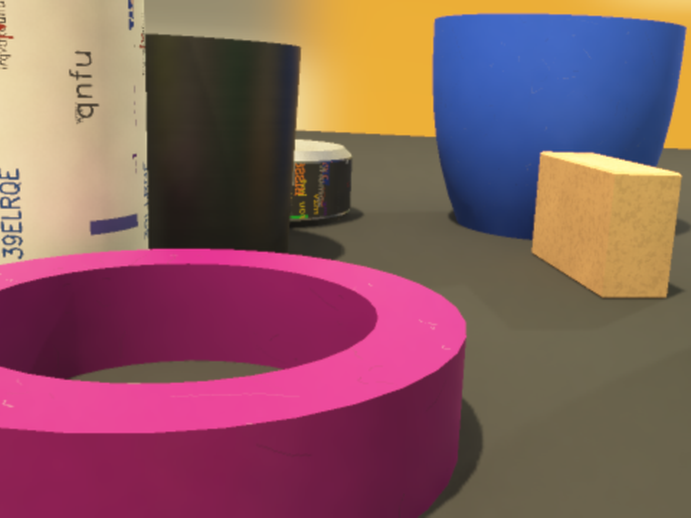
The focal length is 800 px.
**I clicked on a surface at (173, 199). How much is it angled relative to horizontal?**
87 degrees.

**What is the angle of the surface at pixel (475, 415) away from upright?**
90 degrees.

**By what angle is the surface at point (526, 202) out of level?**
72 degrees.

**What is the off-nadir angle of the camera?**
77 degrees.

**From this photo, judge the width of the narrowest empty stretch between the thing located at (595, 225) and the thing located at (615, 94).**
1.3 centimetres.

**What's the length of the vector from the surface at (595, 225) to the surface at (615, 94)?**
8.9 centimetres.

